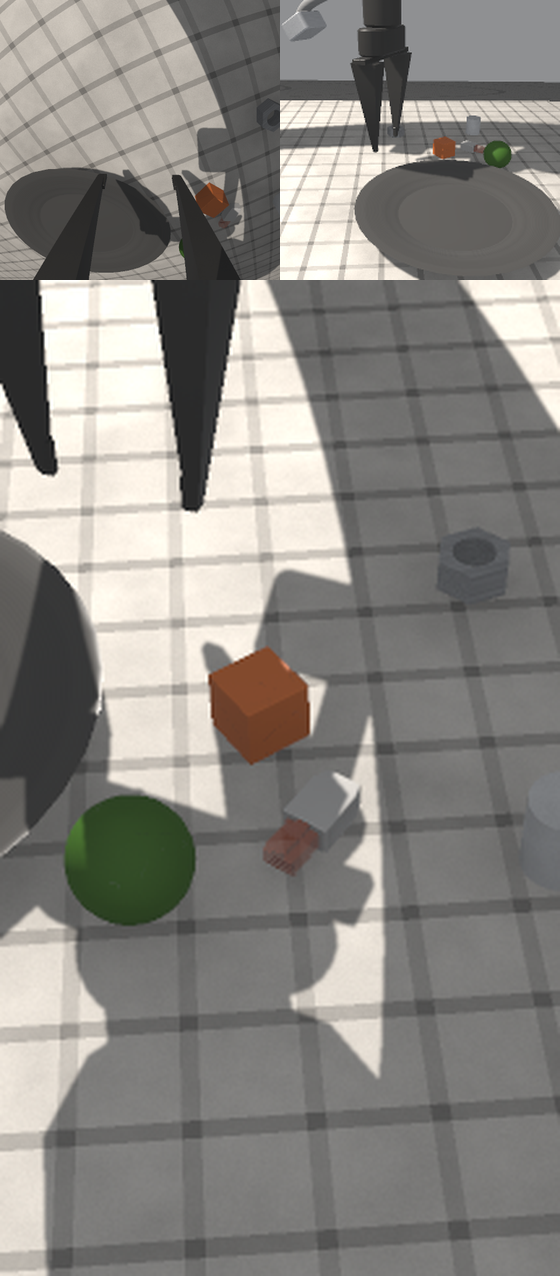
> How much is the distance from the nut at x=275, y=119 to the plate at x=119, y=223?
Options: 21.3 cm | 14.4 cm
21.3 cm
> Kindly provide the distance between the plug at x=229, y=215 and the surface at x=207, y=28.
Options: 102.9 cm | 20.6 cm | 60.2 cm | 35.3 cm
20.6 cm
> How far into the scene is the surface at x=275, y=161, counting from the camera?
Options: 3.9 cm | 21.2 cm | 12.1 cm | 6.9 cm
21.2 cm
